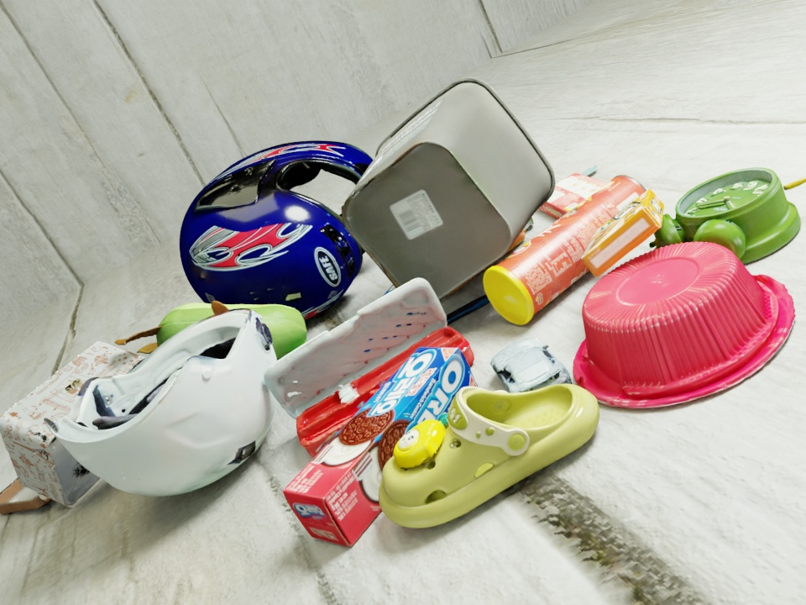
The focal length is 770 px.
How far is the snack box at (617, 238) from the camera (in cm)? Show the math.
Edges: (585, 266), (661, 202)
Real size ≈ 9.7 cm
Size in the image = √((661 − 585)² + (266 − 202)²) = 99 px
Distance = focal length × real size ÷ size in the image = 770 × 9.7 ÷ 99 = 75.4 cm
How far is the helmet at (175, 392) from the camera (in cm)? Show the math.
Edges: (62, 445), (270, 333)
Real size ≈ 25.9 cm
Size in the image = √((270 − 62)² + (445 − 333)²) = 236 px
Distance = focal length × real size ÷ size in the image = 770 × 25.9 ÷ 236 = 84.5 cm
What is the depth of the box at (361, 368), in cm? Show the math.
Edges: (282, 407), (446, 313)
Real size ≈ 19.7 cm
Size in the image = √((446 − 282)² + (407 − 313)²) = 189 px
Distance = focal length × real size ÷ size in the image = 770 × 19.7 ÷ 189 = 80.3 cm
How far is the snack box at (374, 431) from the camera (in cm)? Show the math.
Edges: (463, 352), (304, 527)
Real size ≈ 21.2 cm
Size in the image = √((463 − 304)² + (527 − 352)²) = 236 px
Distance = focal length × real size ÷ size in the image = 770 × 21.2 ÷ 236 = 69.2 cm
